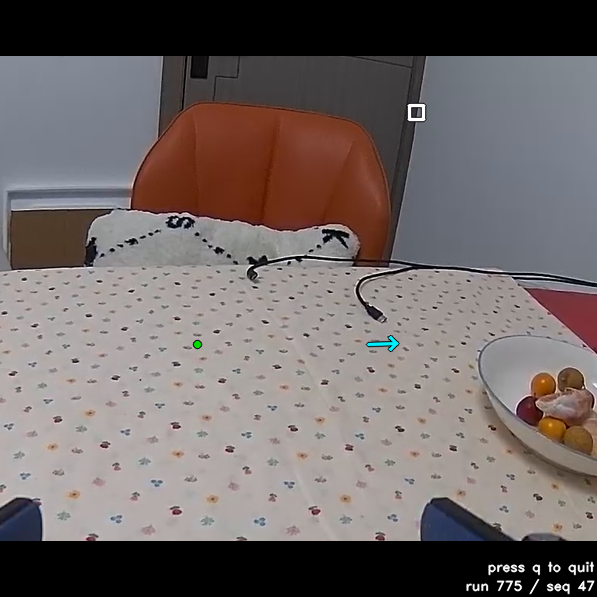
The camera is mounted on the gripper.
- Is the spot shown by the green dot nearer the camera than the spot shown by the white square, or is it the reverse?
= spot shown by the green dot
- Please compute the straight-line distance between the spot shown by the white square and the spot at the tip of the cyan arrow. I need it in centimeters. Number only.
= 161.1
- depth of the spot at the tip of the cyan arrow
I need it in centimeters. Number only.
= 58.5
